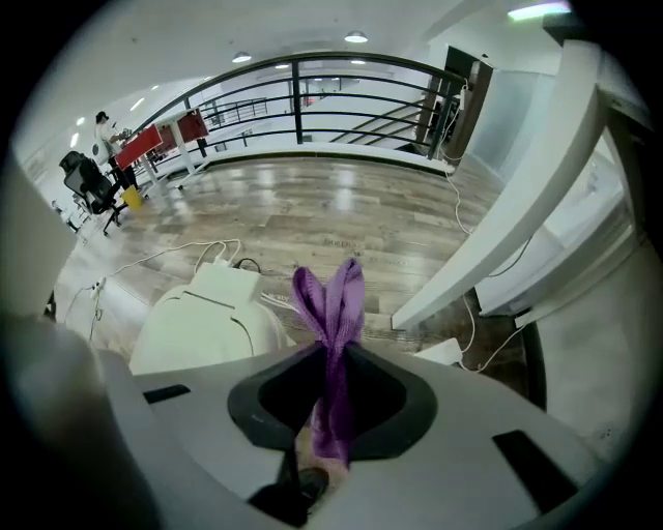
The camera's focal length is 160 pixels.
Looking at this photo, what's the depth of the spot at x=215, y=237? Reply in plain English.
Looks like 76.2 centimeters.
How much larger is the depth of the spot at x=221, y=324 than that of the purple cloth @ x=333, y=301? Reply in plain English.
2.5 centimeters behind.
How far away does the spot at x=255, y=336 sit from the point where this was shot? Reply in plain English.
The camera is 13.5 centimeters from the spot at x=255, y=336.
Depth ordering question: the spot at x=239, y=182 in front of the spot at x=309, y=285 relative to the camera? Yes or no?
no
For this image, determine the depth of the spot at x=416, y=306. Reply in plain English.
Estimated at 36.6 centimeters.
How far into the scene is the spot at x=199, y=327, counting from the camera? Reply in plain English.
The spot at x=199, y=327 sits about 13.1 centimeters away.
